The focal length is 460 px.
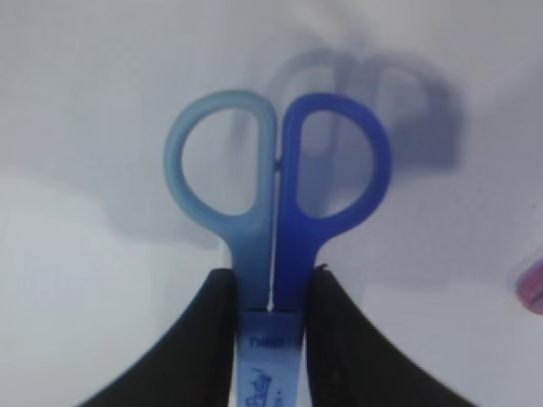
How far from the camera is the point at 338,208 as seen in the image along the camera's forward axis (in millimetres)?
141

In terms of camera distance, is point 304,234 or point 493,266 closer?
point 304,234

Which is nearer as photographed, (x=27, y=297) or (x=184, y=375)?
(x=184, y=375)

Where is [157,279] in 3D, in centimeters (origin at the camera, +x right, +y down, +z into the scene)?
(-3.7, 2.5, 15.0)

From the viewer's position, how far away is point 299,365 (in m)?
0.12

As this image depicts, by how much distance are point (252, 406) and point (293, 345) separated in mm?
23

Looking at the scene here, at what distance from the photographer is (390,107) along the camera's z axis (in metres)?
0.13

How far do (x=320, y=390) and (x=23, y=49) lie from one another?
0.12m

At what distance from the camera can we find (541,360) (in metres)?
0.16

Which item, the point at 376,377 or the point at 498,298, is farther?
the point at 498,298

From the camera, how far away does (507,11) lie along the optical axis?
0.12m

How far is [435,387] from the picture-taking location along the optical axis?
72 mm

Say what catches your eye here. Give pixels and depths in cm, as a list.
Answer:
- blue scissors [276,169]: 10.8 cm

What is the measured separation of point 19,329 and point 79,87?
8.4 cm

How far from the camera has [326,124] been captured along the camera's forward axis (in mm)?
133

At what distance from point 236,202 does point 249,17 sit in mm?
54

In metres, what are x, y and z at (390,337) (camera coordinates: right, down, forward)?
(0.040, 0.045, 0.158)

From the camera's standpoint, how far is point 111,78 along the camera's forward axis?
0.13m
